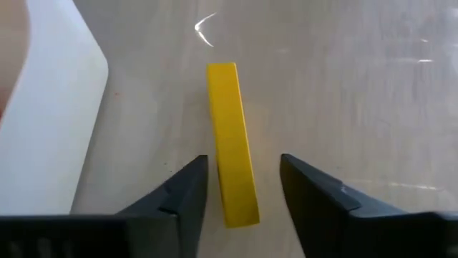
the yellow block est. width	0.5 inches
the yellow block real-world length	2.8 inches
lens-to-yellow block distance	3.8 inches
